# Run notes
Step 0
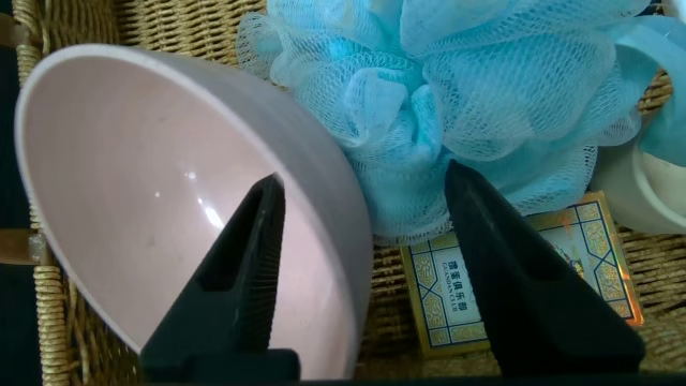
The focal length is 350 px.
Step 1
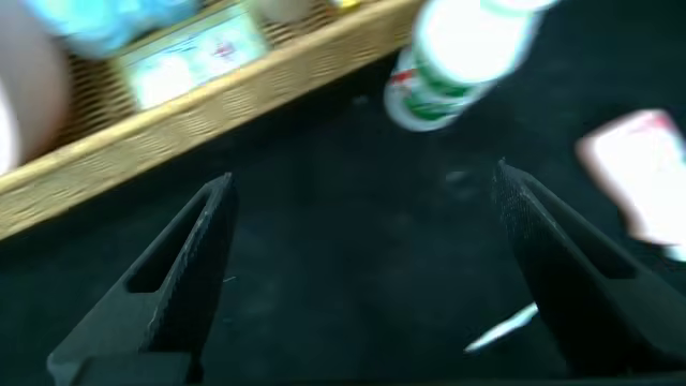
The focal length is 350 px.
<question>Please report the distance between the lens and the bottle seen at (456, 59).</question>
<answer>0.165 metres</answer>
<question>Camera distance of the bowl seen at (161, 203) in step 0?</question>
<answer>0.171 metres</answer>
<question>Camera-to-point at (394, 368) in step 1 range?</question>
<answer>0.237 metres</answer>
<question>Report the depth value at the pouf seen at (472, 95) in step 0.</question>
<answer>0.107 metres</answer>
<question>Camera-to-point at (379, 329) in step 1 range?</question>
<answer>0.239 metres</answer>
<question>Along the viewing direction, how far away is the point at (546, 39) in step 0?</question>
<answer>0.101 metres</answer>
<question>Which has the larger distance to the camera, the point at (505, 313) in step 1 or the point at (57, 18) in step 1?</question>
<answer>the point at (505, 313) in step 1</answer>
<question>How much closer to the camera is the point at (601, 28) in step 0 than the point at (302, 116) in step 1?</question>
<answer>0.153 metres</answer>
